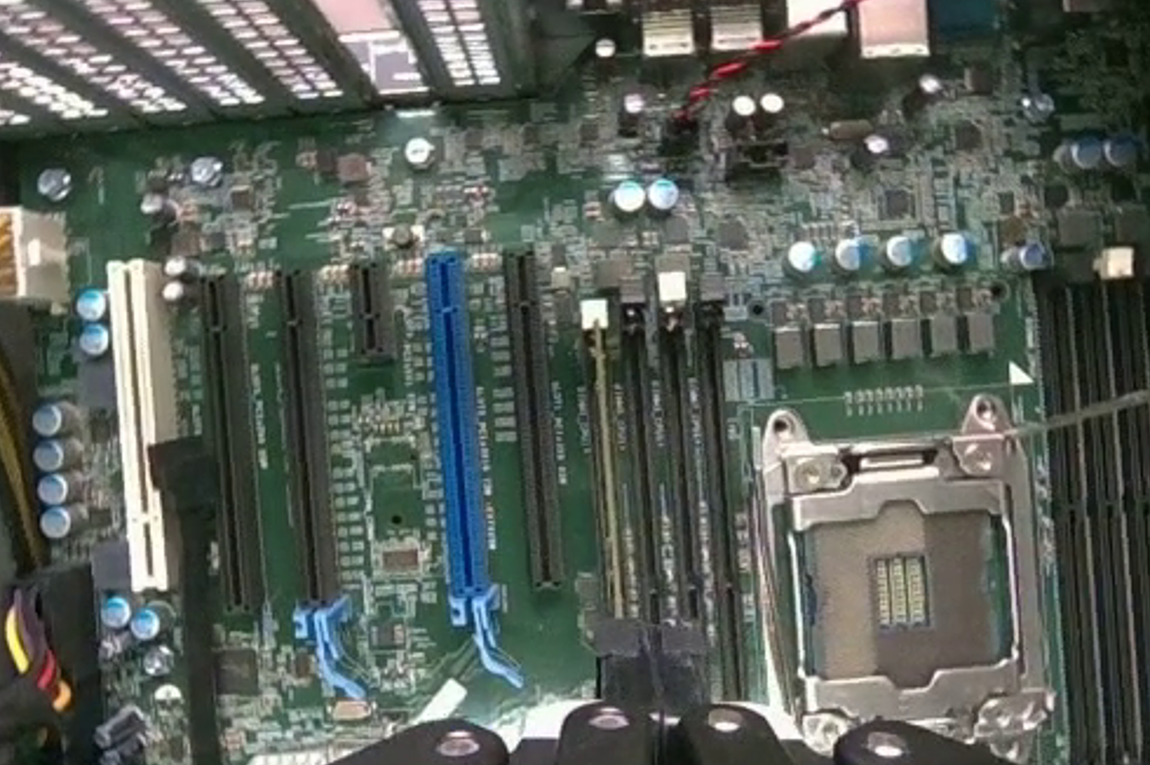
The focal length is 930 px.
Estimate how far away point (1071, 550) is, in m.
0.25
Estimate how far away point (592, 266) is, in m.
0.25
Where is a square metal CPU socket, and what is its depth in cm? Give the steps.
Pixel: (902, 559)
Opposite edges: (773, 592), (1038, 573)
Size in the image = √((1038 - 773)² + (592 - 573)²) = 266 px
Physical size ≈ 7.4 cm
Distance from the camera = focal length · physical size / size in the image = 930 · 7.4 / 266 = 25.9 cm
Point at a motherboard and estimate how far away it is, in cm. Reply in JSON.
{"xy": [519, 374], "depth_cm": 24.4}
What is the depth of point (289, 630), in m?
0.25
